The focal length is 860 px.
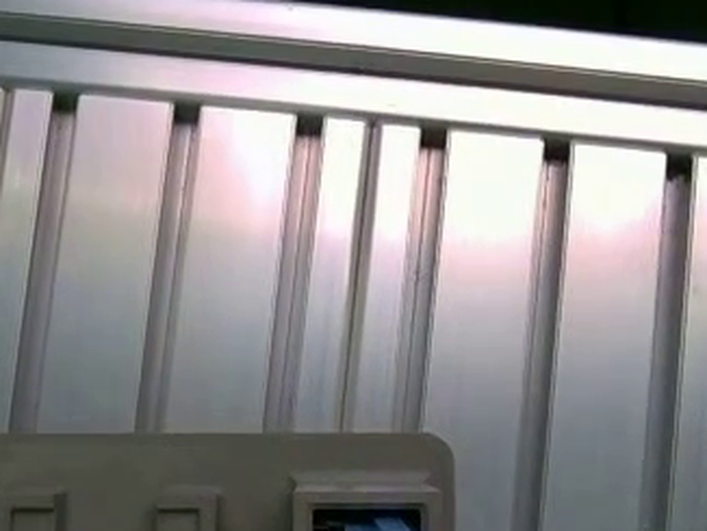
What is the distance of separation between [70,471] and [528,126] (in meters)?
0.178

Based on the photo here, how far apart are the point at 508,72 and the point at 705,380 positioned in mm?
117

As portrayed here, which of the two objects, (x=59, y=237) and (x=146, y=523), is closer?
(x=146, y=523)

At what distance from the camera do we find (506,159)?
28.1 centimetres

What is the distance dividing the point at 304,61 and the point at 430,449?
0.132 m

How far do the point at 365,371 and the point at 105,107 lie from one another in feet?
0.389

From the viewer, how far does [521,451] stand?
10.43 inches

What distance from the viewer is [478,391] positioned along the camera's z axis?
267 mm

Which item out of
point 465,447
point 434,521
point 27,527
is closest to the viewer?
point 434,521

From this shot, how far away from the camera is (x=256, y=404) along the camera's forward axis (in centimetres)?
26.3

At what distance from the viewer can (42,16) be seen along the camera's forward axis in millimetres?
282

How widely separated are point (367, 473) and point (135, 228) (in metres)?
0.106

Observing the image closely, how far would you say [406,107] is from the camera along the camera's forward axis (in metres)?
0.281

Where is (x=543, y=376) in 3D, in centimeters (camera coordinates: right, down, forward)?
(6.0, 3.5, 27.0)

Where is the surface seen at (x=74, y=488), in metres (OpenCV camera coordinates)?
(-0.083, 0.066, 0.248)

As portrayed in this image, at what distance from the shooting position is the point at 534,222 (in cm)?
27.8

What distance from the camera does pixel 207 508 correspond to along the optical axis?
242 millimetres

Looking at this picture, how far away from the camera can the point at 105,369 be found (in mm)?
264

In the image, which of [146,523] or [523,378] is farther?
[523,378]

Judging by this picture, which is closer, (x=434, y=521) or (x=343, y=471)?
(x=434, y=521)

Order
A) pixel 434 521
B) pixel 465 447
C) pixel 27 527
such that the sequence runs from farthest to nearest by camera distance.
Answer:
pixel 465 447 > pixel 27 527 > pixel 434 521

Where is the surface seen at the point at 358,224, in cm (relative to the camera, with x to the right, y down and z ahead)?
(0.2, -1.3, 27.6)

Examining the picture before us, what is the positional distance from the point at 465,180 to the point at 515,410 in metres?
0.074
